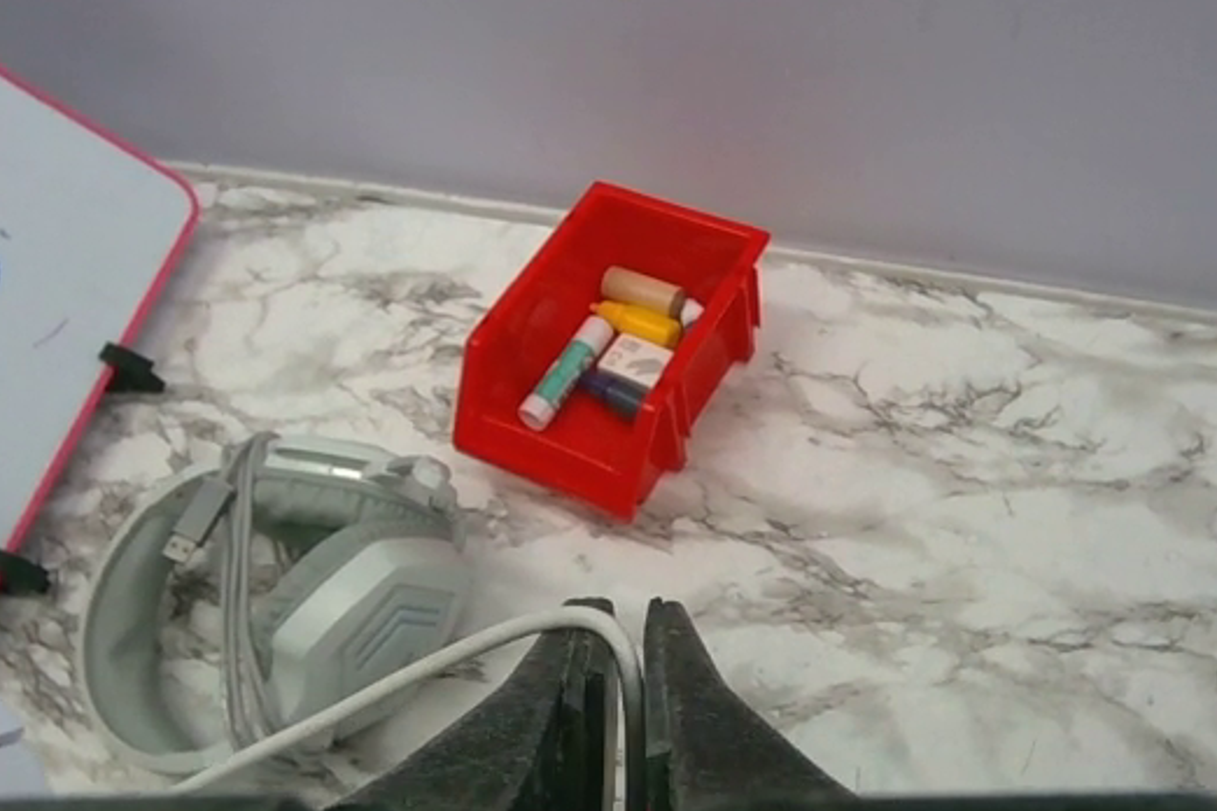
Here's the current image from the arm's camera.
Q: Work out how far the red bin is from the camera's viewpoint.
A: Roughly 600 millimetres
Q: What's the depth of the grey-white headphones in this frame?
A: Roughly 496 millimetres
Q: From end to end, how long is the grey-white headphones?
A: Roughly 212 millimetres
